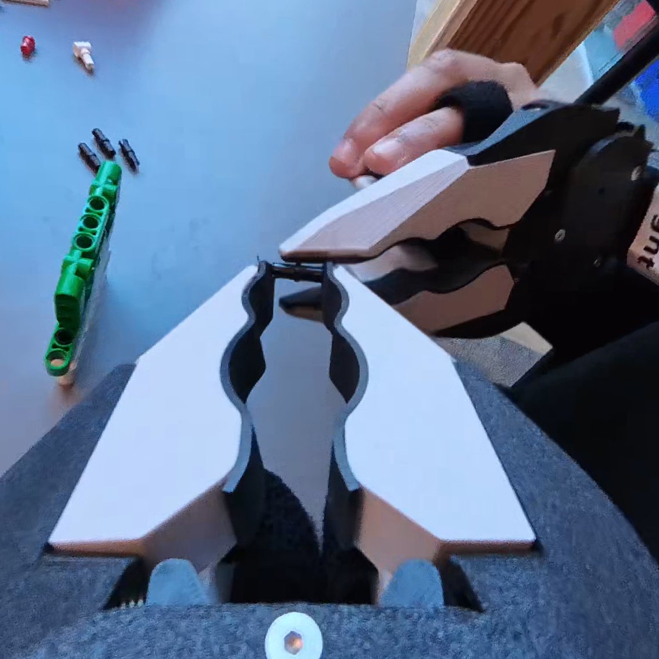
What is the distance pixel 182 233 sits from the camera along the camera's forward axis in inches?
9.33

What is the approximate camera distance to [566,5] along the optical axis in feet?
2.08

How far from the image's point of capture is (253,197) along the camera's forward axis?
0.881 ft

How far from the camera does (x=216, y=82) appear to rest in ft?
0.97

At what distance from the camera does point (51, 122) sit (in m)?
0.23

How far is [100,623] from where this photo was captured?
0.05 metres

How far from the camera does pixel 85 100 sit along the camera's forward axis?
0.24 meters

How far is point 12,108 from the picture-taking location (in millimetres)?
223
